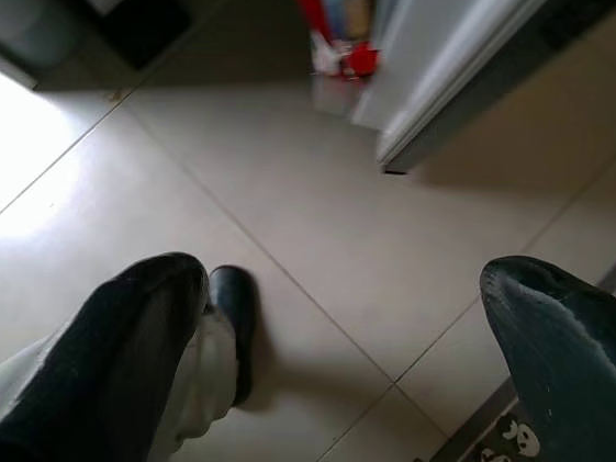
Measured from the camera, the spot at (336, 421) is 63.0 cm away.
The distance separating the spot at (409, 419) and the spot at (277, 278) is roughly 27.7 cm.
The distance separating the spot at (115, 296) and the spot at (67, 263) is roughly 65.7 cm.
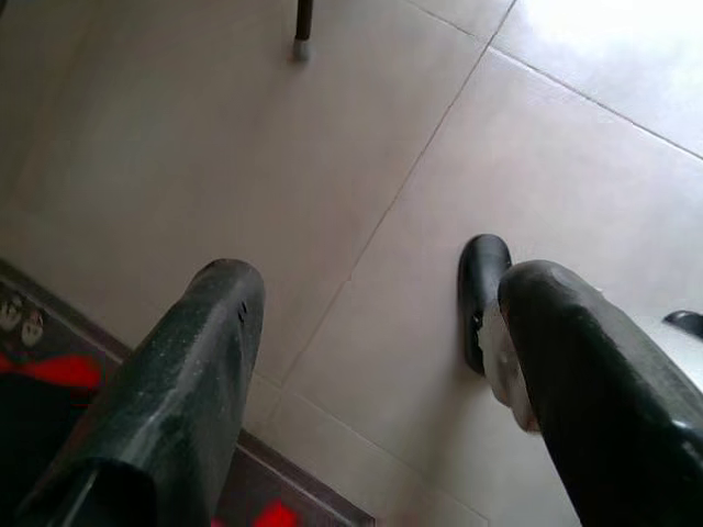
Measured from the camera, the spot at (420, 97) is 64.4 cm away.
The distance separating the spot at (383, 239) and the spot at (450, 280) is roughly 11.5 cm.
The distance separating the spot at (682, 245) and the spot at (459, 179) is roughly 32.3 cm.
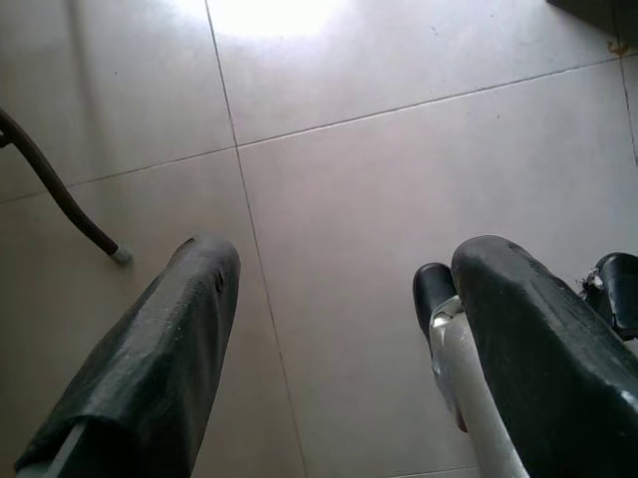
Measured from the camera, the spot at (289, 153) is 65.9 cm away.
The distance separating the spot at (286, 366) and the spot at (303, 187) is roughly 30.1 cm.
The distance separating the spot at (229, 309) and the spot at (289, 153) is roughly 58.7 cm.
